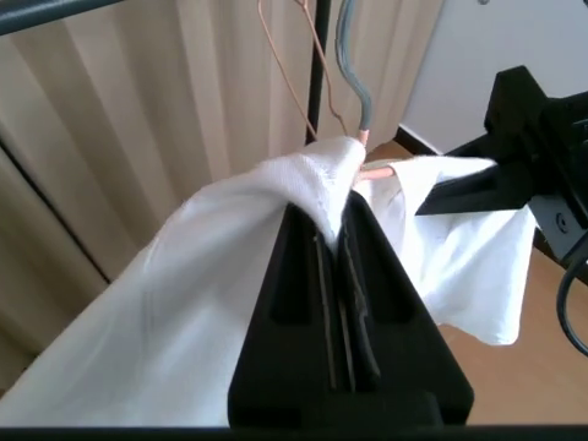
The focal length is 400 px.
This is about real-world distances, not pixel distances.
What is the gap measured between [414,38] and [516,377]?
1238 millimetres

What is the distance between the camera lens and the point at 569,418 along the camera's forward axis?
1.225 m

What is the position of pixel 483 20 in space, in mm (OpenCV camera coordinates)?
(699, -741, 1458)

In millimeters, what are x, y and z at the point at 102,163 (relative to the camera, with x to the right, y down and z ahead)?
(-441, -131, 909)

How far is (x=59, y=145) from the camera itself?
2.643 feet

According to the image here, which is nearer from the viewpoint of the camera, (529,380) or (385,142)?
(529,380)

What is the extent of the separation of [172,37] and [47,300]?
2.609 feet

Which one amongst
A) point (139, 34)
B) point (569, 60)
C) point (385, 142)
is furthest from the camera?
point (385, 142)

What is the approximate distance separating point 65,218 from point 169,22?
0.501 m

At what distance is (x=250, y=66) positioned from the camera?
1020 millimetres

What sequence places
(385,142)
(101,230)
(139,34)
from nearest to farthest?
1. (139,34)
2. (101,230)
3. (385,142)

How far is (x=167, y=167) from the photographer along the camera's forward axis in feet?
3.466

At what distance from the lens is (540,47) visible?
1.376 metres

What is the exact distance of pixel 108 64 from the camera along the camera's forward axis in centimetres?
76.6

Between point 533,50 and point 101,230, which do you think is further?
point 533,50

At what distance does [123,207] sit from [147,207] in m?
0.068

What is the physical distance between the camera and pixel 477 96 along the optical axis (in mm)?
1644

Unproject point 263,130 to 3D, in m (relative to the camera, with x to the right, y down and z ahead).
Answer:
(-0.094, -0.278, 1.225)

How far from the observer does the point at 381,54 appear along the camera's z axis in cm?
138.5

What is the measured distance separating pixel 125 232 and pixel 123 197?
0.142 metres

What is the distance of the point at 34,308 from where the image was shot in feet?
3.486

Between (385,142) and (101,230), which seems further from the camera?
(385,142)

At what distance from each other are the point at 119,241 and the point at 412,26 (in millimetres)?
1212
